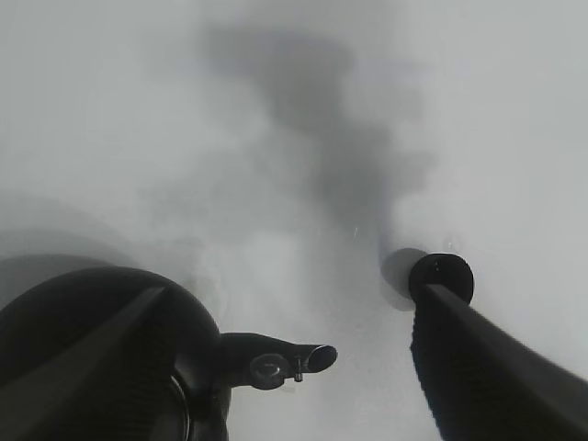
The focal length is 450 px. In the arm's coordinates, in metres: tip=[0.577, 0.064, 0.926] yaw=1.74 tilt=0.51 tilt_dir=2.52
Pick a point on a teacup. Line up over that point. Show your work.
Teacup: pixel (441, 277)
Spot straight below the gripper: (175, 241)
Offset right in the picture ≈ 0.211 m
Offset up in the picture ≈ -0.032 m
Picture right, in the arm's axes = (cos(yaw), sin(yaw)) = (cos(1.74), sin(1.74)) = (-0.168, 0.986)
Picture up, in the arm's axes = (-sin(yaw), cos(yaw)) = (-0.986, -0.168)
Move = offset right * picture right + offset up * picture up = 0.211 * (-0.168, 0.986) + (-0.032) * (-0.986, -0.168) = (-0.004, 0.213) m
Target = tip + move = (0.577, 0.064) + (-0.004, 0.213) = (0.573, 0.277) m
Length of the move = sqrt((-0.004)^2 + 0.213^2) = 0.213 m
Lined up to begin with (within 0.02 m)? 0.213 >= 0.02, so no
